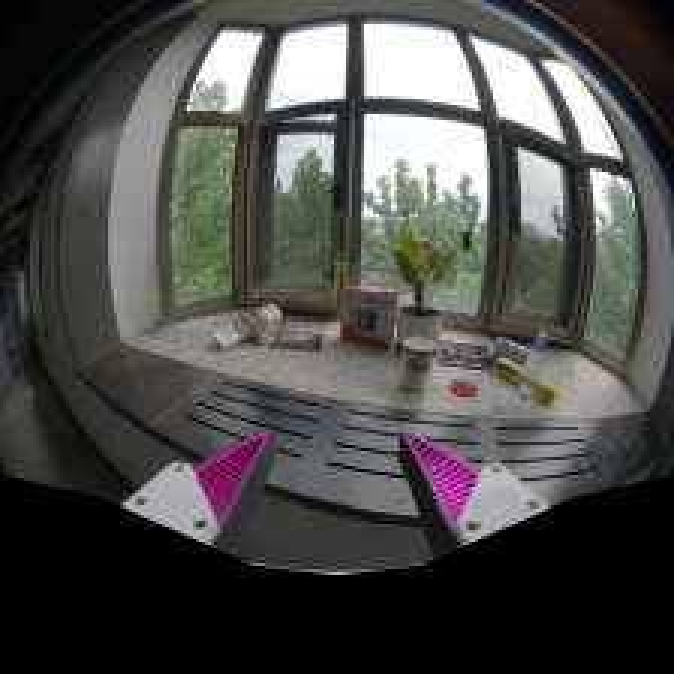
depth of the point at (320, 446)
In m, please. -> 0.498 m.
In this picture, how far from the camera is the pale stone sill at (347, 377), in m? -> 0.767 m.
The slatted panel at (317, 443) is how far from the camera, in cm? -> 50.6 cm.
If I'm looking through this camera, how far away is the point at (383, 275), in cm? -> 124.7 cm.
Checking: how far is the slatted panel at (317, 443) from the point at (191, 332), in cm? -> 87.5 cm.
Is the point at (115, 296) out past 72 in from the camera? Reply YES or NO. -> NO.
